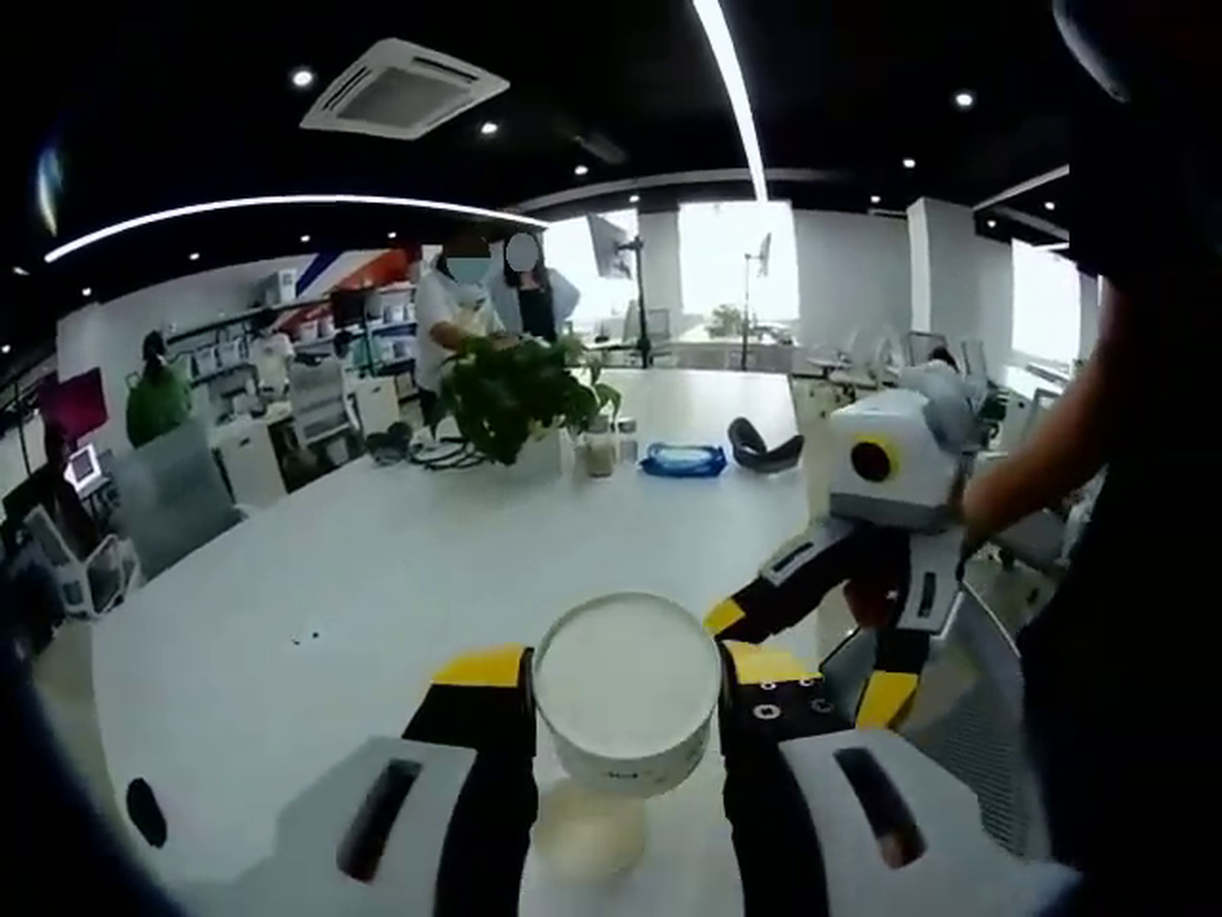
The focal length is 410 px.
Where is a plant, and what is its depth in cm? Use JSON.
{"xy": [506, 396], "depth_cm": 72.2}
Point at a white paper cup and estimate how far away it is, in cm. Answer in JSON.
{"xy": [625, 673], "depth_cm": 9.5}
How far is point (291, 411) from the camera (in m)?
2.136
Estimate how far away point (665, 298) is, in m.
5.516
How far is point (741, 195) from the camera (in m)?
4.552
